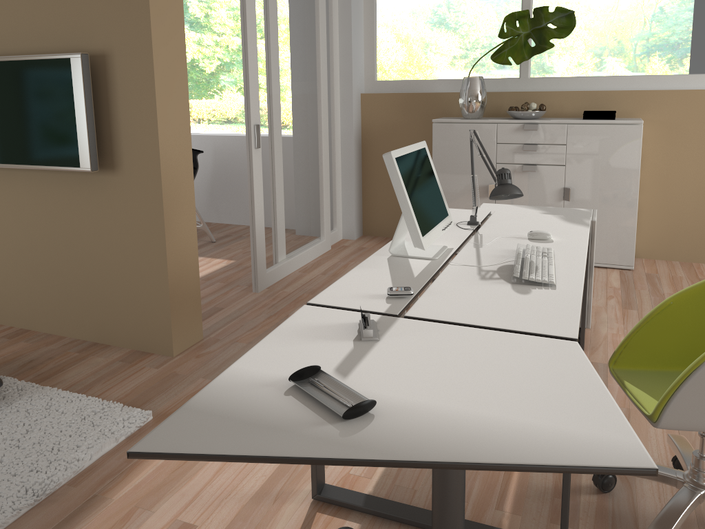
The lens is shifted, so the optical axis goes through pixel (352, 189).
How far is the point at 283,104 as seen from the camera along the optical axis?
432 centimetres

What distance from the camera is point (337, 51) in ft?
17.1

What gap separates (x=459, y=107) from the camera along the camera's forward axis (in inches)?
201

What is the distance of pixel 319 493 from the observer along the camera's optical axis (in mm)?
2018

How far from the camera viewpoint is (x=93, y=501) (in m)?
2.03

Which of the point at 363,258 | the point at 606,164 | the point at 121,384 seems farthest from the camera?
the point at 363,258

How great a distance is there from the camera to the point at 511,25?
4726mm

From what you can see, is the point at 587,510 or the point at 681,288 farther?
the point at 681,288

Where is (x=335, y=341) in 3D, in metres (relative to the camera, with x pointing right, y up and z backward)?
(-0.04, -0.40, -1.60)

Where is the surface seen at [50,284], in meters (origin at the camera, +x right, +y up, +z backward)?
(-1.69, -0.53, -3.39)

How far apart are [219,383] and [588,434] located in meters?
0.79

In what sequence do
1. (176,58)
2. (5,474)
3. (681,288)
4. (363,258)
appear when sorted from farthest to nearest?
1. (363,258)
2. (681,288)
3. (176,58)
4. (5,474)

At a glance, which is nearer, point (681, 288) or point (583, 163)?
point (681, 288)

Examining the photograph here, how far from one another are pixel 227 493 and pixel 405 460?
4.05 feet

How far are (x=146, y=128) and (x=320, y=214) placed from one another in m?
2.22

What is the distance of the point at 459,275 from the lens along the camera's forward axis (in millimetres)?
2146

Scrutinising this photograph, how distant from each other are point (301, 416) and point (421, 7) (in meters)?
4.50

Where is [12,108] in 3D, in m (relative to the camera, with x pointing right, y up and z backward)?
(-1.75, 0.42, -3.11)

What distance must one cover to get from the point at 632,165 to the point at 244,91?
2.76 m

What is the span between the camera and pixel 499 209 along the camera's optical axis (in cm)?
338

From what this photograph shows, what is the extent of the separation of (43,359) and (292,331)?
209 cm

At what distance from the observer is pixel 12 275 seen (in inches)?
138

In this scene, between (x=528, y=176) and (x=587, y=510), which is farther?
(x=528, y=176)
